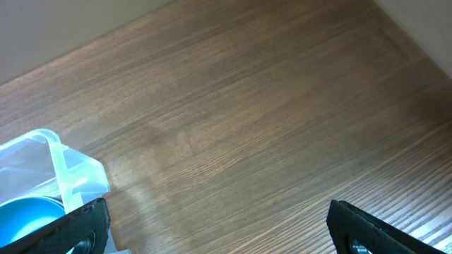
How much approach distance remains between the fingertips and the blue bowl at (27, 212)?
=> ~19.1 centimetres.
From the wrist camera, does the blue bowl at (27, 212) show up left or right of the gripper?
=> Left.
